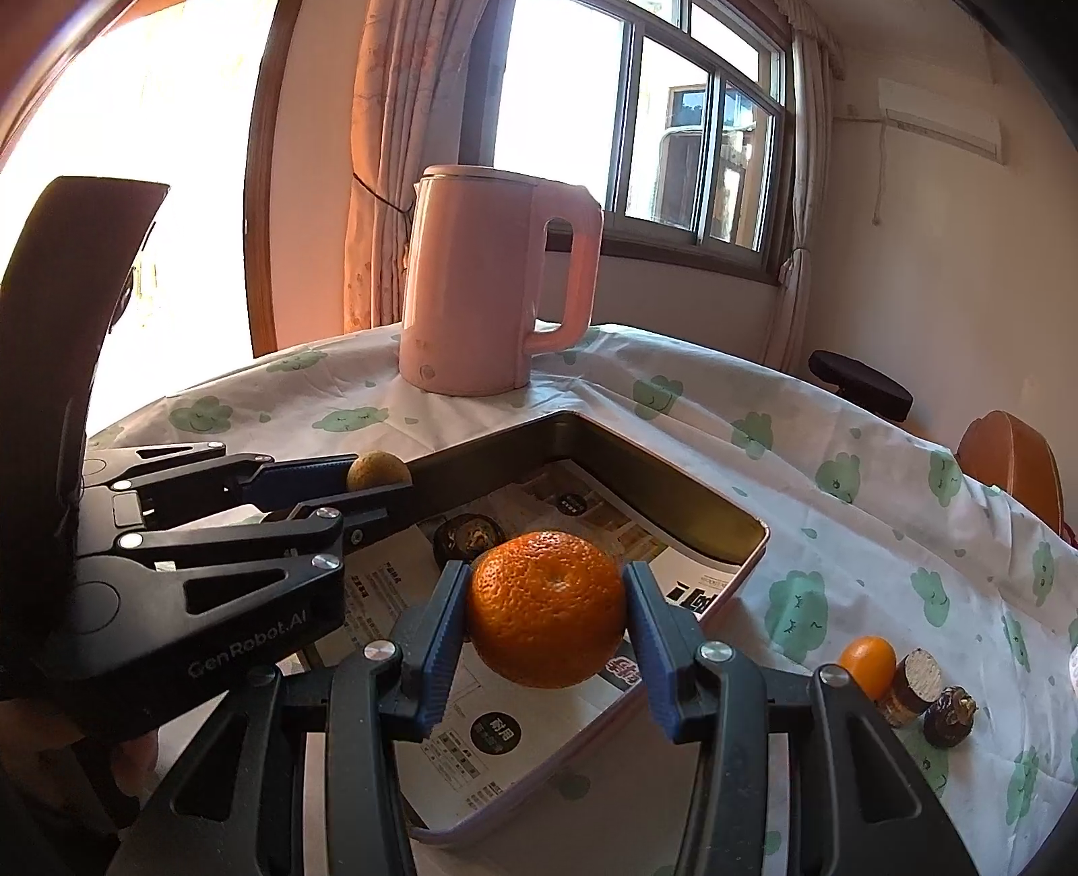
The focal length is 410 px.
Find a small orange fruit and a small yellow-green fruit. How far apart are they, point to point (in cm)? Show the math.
Small orange fruit: at (548, 594), depth: about 9.9 cm
Small yellow-green fruit: at (372, 470), depth: about 15.1 cm
Gap across the image: about 7.4 cm
Depth gap = 15.1 - 9.9 = 5.2 cm
Total distance = sqrt(gap across the image^2 + depth gap^2) = sqrt(7.4^2 + 5.2^2) = 9.0 cm
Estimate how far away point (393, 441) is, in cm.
29.5
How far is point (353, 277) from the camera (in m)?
0.808
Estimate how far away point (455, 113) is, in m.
0.731
